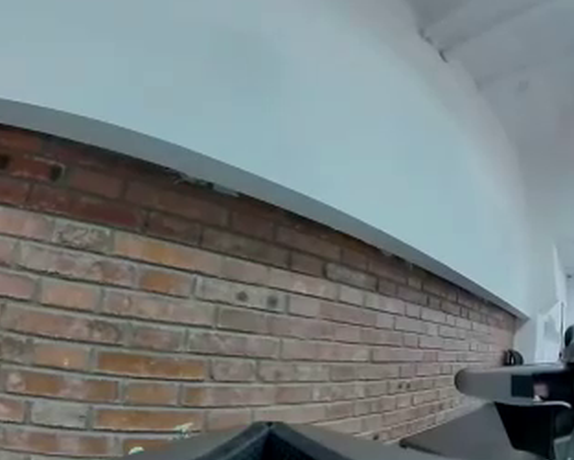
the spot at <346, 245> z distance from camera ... 841 millimetres
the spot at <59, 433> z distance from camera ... 324 millimetres
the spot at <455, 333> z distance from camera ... 1182 millimetres
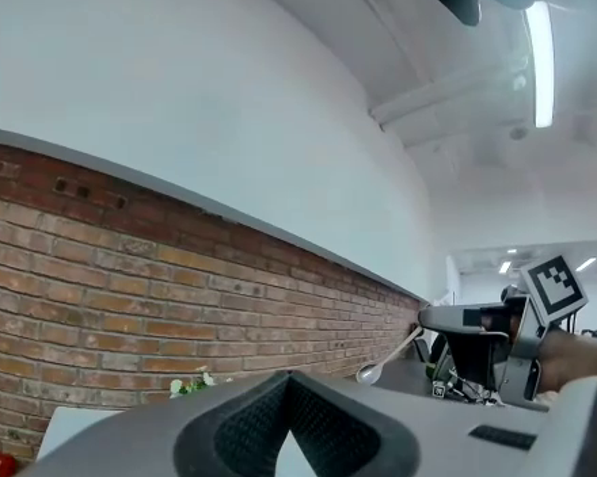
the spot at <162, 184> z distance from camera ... 491 millimetres
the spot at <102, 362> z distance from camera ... 354 millimetres
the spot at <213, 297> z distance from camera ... 638 millimetres
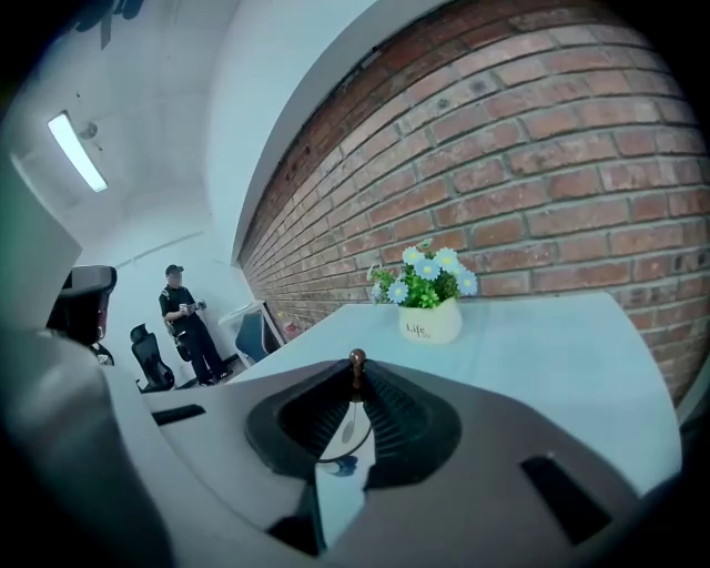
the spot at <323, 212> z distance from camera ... 592 millimetres
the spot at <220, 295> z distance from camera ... 2285 millimetres
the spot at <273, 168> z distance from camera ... 611 millimetres
